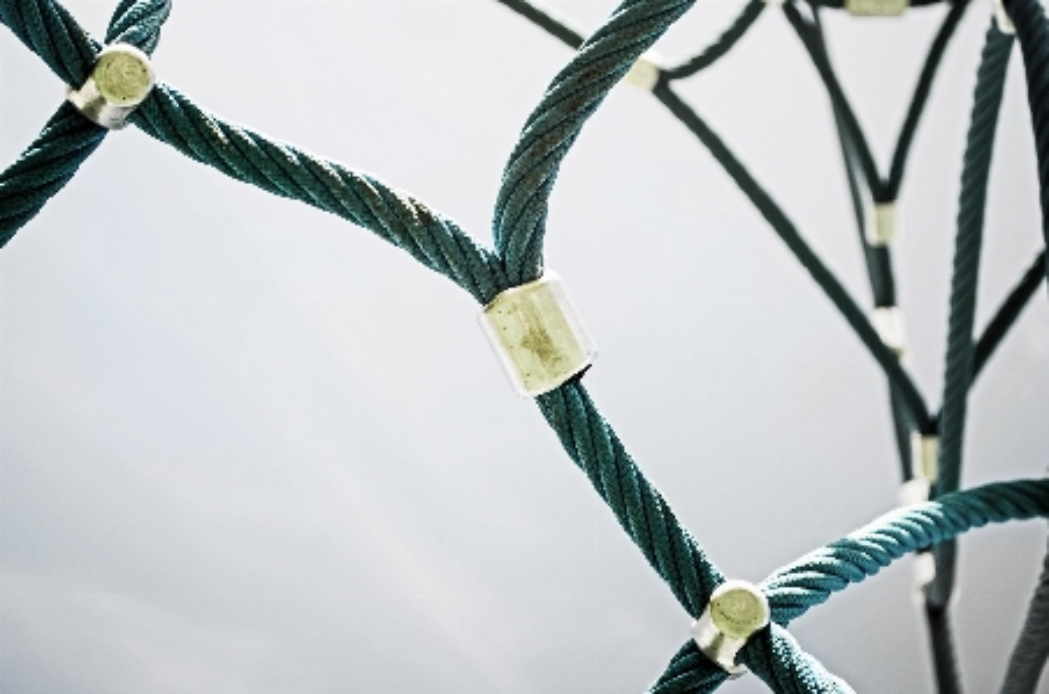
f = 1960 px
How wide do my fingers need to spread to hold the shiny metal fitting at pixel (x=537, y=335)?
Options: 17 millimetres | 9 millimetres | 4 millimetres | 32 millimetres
32 millimetres
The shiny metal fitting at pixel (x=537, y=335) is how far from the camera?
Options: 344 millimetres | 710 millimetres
710 millimetres
